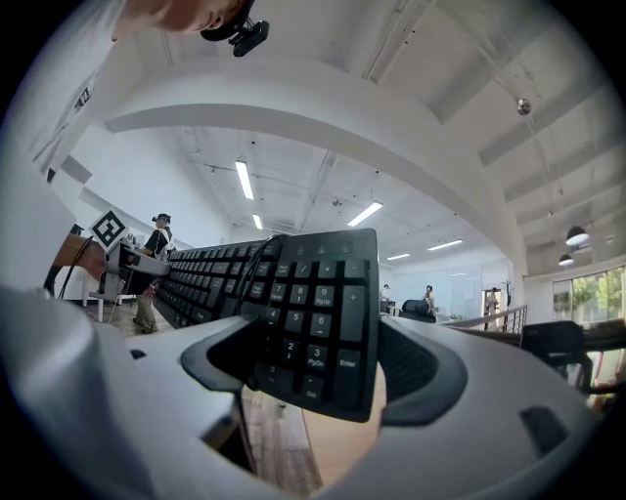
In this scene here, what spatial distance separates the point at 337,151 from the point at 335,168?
6.940 feet

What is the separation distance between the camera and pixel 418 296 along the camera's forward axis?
16.219ft

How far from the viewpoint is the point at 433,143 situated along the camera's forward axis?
3.635 ft

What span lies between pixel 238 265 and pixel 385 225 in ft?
17.42

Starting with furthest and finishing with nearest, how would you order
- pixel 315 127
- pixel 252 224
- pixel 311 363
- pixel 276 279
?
pixel 252 224 → pixel 315 127 → pixel 276 279 → pixel 311 363

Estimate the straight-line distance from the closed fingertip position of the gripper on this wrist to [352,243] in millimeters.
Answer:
64

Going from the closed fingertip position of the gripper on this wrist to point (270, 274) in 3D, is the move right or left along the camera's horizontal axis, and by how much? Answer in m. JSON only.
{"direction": "left", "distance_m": 0.033}

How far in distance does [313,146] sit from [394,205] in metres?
2.70

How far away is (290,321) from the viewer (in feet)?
0.32

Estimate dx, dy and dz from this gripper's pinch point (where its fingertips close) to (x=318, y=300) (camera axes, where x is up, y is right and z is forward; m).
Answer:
(0.015, 0.006, -0.008)

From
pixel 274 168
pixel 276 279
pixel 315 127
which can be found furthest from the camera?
pixel 274 168

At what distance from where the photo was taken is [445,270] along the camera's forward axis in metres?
4.34

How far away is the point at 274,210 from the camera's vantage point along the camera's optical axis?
15.045 ft

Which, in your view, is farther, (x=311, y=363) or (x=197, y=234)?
(x=197, y=234)

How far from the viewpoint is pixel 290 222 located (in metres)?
5.25

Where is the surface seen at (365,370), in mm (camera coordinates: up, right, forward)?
(-80, 29, 74)

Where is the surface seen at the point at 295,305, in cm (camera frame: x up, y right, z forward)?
(-4.3, -1.7, 10.1)

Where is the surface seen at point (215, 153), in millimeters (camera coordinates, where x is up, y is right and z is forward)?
(1963, -2208, 2442)

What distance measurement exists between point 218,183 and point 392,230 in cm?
582.5

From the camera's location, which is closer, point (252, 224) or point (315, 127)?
point (315, 127)

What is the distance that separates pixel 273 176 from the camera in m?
3.09

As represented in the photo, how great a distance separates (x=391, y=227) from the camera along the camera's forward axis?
485.9cm

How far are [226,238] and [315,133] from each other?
227.59 inches

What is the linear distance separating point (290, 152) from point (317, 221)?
9.535 feet

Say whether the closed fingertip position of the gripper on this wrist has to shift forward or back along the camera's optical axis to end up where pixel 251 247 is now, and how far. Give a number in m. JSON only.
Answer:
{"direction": "forward", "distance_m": 0.024}

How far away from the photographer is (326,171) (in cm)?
279.0

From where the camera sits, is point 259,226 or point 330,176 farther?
point 259,226
